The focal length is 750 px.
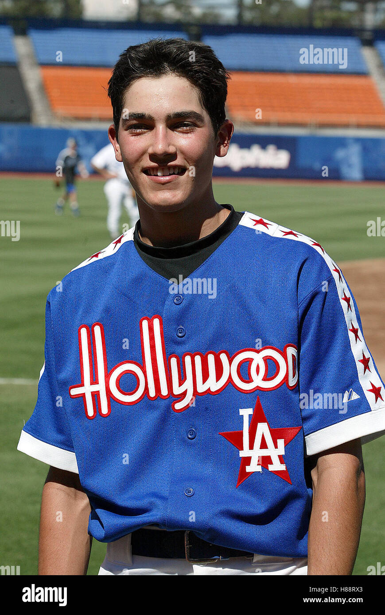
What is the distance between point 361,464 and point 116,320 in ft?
2.36

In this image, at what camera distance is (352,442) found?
181 cm

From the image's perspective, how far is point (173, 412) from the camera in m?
1.88

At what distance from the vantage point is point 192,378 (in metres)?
1.88

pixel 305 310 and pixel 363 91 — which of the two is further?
pixel 363 91

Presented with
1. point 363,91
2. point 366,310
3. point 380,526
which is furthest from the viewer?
point 363,91

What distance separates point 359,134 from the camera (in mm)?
34750

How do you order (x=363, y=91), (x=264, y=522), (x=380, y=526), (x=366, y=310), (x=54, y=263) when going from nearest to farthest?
(x=264, y=522), (x=380, y=526), (x=366, y=310), (x=54, y=263), (x=363, y=91)

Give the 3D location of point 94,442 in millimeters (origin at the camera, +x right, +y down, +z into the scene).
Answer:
(-254, 350, 1940)

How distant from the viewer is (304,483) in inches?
72.1

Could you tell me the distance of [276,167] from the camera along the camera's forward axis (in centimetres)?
2919

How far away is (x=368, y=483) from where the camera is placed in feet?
16.5

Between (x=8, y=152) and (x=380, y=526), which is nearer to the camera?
(x=380, y=526)

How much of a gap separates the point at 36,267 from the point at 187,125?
10527 millimetres

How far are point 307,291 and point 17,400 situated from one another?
4.91m

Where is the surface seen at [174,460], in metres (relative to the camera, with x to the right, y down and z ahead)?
(-0.04, 0.38, 1.86)

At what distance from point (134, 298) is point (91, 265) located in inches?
8.1

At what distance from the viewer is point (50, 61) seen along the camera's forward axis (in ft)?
134

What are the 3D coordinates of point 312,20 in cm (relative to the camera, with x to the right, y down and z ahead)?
(667, -1603, 4166)

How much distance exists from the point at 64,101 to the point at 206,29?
372 inches

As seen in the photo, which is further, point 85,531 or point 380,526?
point 380,526

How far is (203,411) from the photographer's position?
1865 mm
